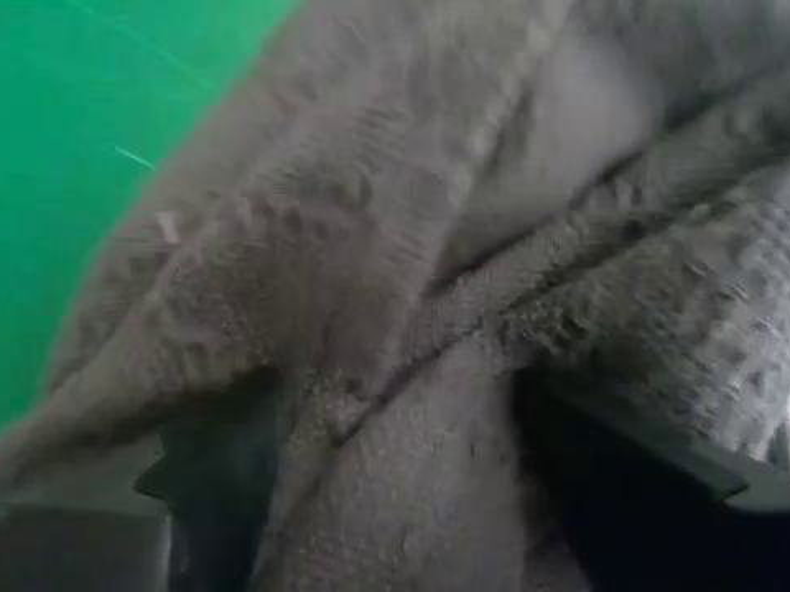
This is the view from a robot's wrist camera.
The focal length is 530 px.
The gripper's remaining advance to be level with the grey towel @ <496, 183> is 7 millimetres.
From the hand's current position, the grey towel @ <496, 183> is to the right.
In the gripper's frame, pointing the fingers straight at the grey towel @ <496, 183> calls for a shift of 16 millimetres right and 41 millimetres up.
